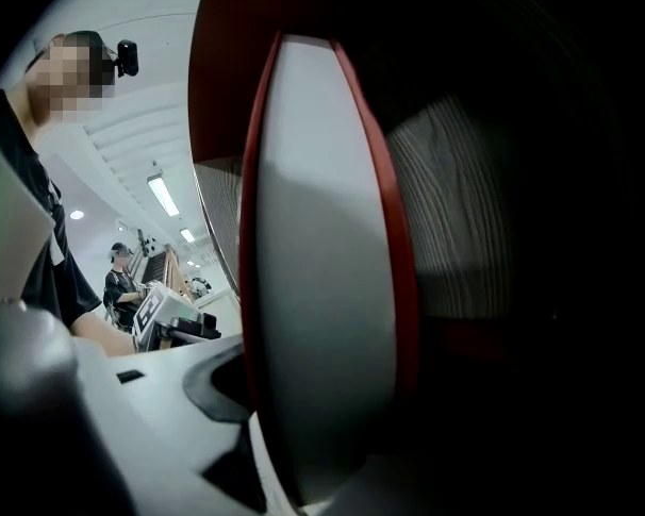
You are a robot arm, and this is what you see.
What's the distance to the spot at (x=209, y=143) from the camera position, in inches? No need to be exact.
5
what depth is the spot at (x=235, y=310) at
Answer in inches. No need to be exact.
51
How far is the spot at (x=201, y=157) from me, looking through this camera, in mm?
143
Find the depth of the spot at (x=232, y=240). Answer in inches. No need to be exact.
7
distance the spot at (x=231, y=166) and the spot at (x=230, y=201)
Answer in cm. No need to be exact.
5
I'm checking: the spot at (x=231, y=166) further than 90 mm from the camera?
yes
